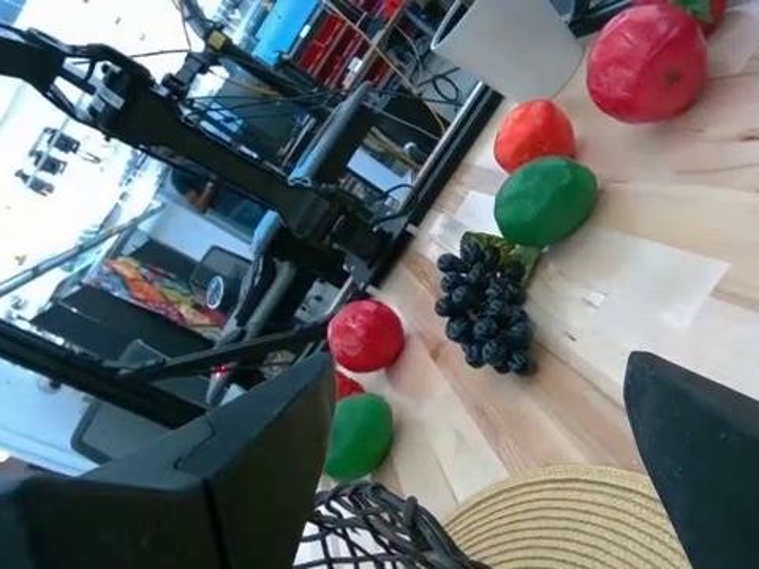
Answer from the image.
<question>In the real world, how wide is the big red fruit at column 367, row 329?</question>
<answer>8.1 cm</answer>
